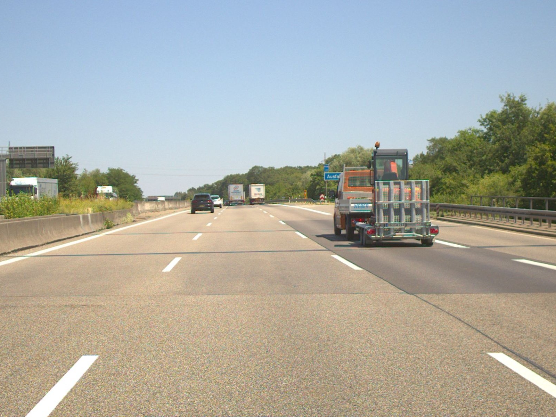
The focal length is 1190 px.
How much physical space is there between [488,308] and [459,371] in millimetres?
5636

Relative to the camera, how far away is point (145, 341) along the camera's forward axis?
12.5 m

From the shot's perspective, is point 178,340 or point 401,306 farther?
point 401,306

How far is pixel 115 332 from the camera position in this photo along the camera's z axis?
1315 centimetres

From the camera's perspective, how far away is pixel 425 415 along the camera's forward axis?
8318mm

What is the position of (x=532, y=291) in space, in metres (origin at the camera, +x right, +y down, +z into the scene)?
(3.91, 1.26, 18.38)

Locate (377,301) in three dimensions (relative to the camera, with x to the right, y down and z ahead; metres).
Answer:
(1.41, 1.30, 16.86)

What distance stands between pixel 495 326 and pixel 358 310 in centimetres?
242

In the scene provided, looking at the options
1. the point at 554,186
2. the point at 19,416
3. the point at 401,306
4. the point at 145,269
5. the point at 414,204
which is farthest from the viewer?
the point at 554,186

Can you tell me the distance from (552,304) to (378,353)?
5.66 meters

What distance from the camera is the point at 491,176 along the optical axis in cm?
7492

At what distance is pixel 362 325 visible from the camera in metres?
13.8

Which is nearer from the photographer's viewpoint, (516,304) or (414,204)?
(516,304)

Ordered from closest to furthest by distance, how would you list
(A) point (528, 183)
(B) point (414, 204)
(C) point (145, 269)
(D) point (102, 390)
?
(D) point (102, 390)
(C) point (145, 269)
(B) point (414, 204)
(A) point (528, 183)

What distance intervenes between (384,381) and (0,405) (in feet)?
10.3

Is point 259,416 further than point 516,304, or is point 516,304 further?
point 516,304

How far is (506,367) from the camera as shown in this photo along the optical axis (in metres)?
10.6

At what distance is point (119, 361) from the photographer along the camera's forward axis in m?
11.0

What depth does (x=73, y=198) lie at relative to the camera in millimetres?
57256

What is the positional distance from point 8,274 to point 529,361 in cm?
1457

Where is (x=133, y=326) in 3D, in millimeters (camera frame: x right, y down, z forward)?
(-1663, 1350, 13653)

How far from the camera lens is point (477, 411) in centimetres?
841

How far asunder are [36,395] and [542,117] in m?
69.0
